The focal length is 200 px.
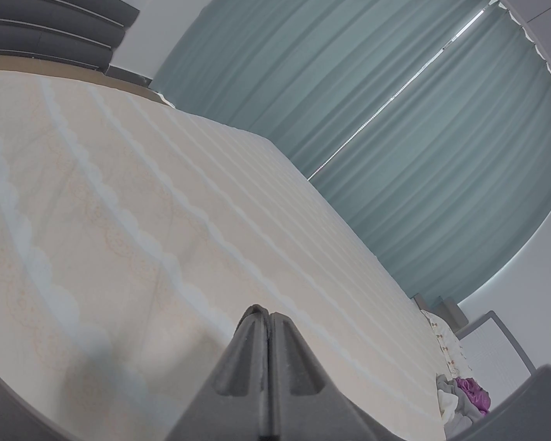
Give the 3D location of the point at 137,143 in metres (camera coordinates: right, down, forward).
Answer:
(-0.172, -0.097, 0.211)

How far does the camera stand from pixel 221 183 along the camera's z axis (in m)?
0.309

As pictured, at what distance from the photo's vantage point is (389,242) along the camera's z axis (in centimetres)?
134.9

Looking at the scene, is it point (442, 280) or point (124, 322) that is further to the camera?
point (442, 280)

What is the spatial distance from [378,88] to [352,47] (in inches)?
13.12

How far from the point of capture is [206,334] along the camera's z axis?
0.129 meters

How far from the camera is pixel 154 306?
4.50 inches

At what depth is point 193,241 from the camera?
0.597 ft

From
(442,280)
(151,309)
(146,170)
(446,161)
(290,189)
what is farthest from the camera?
(442,280)

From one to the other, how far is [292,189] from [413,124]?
109.5cm

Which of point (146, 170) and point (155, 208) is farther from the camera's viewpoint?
point (146, 170)

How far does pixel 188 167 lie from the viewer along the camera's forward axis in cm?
26.5

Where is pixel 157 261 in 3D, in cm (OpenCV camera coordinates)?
(-9.0, 3.2, 13.9)

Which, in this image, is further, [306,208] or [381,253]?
[381,253]

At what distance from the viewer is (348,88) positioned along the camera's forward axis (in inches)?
44.49

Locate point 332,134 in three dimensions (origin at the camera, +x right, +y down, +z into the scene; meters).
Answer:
(0.382, -0.564, 1.245)

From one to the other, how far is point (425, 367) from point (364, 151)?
1201 mm

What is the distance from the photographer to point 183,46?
1275 millimetres

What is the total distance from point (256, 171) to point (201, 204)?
29.0 cm

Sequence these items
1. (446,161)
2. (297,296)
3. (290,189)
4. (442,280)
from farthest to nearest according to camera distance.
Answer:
1. (442,280)
2. (446,161)
3. (290,189)
4. (297,296)

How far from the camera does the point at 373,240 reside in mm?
1374

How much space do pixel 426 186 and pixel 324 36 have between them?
4.097ft

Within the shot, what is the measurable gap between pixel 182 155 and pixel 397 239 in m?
1.485
